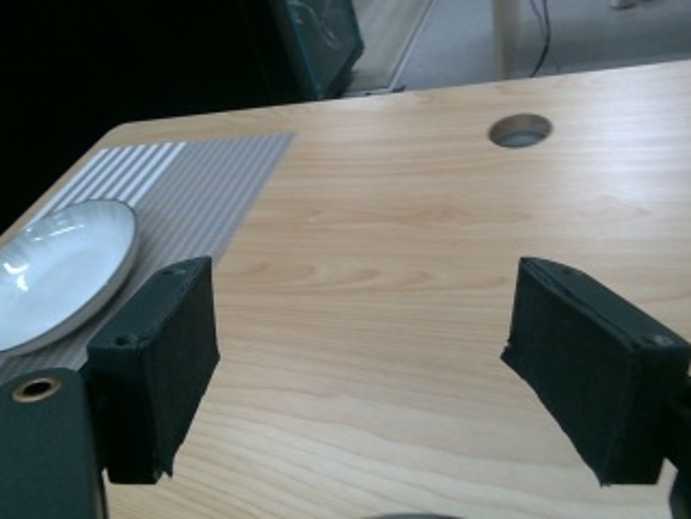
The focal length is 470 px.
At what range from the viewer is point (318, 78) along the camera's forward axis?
1.72 metres

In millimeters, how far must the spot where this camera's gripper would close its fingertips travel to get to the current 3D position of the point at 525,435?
166

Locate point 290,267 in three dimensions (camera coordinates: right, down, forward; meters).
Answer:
(-0.043, 0.006, 0.359)

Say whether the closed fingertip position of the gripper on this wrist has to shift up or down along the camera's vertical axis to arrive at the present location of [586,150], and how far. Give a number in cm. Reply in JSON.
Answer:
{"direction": "up", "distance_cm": 8.8}

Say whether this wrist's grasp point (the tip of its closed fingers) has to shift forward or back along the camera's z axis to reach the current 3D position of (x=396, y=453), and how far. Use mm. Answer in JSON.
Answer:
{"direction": "forward", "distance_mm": 129}

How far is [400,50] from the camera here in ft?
6.83

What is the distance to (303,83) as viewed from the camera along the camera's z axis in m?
1.58

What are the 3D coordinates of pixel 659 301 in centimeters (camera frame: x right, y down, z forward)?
(17.0, 2.3, 26.0)

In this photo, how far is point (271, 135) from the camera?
0.51 metres

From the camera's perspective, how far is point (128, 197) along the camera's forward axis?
0.50m

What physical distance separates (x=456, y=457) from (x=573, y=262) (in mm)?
140

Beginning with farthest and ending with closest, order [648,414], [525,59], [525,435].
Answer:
[525,59] → [525,435] → [648,414]

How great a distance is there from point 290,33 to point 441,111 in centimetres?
120.8

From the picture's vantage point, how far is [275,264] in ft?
1.20

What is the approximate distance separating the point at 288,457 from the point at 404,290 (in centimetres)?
12.6

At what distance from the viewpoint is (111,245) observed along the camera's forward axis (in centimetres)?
44.2

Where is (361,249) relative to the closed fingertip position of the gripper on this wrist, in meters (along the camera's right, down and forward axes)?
(0.008, -0.014, 0.238)

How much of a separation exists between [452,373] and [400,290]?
6.9 centimetres

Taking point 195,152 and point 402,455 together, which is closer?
point 402,455

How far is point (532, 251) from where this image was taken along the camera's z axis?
1.007 ft

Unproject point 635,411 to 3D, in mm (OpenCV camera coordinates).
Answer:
(42, 22, 70)

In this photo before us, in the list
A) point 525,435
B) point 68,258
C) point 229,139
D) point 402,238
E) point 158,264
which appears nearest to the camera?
point 525,435

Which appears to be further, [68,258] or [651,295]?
[68,258]

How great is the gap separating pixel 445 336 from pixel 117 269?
0.850ft

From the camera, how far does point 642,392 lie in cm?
6.8

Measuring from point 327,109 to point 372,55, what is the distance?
1.80m

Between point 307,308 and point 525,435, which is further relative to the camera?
point 307,308
